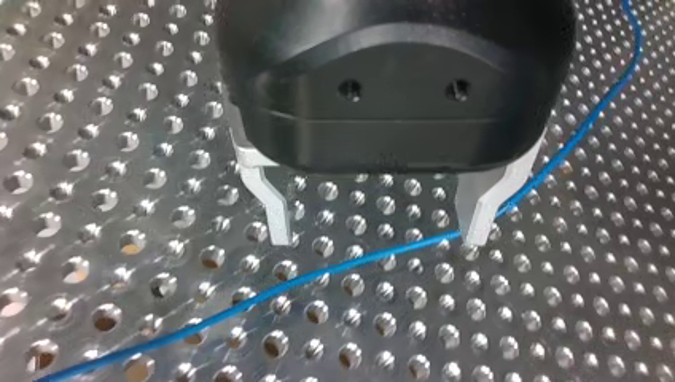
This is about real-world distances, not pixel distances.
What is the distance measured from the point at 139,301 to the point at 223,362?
0.116ft

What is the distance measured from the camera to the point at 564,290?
0.233 metres

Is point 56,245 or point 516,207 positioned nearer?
point 56,245

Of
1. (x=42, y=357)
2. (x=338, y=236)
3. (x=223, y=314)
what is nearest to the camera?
(x=42, y=357)

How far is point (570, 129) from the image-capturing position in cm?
30.4

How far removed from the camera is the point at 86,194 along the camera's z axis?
0.584 feet

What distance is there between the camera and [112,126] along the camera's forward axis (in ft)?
0.643

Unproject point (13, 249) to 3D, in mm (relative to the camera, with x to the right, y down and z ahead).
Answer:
(-109, 14, 160)

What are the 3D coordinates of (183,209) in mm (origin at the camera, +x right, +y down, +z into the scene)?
(-62, 1, 188)

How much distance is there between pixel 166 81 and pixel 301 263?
0.103 m

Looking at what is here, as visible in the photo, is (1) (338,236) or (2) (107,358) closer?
(2) (107,358)

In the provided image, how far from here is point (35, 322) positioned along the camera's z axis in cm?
15.1

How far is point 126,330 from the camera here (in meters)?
0.159

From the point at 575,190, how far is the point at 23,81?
0.904ft

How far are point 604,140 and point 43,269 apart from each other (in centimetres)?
31.2

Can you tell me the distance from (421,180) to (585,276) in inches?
3.74

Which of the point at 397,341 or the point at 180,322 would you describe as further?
the point at 397,341

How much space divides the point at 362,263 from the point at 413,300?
0.027 meters

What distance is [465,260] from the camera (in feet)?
0.728

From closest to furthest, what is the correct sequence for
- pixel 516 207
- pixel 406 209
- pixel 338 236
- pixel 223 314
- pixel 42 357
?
1. pixel 42 357
2. pixel 223 314
3. pixel 338 236
4. pixel 406 209
5. pixel 516 207

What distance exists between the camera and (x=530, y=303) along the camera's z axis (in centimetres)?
22.2

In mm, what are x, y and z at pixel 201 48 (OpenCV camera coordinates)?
(-68, -76, 234)

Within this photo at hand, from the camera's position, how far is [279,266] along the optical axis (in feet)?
0.622
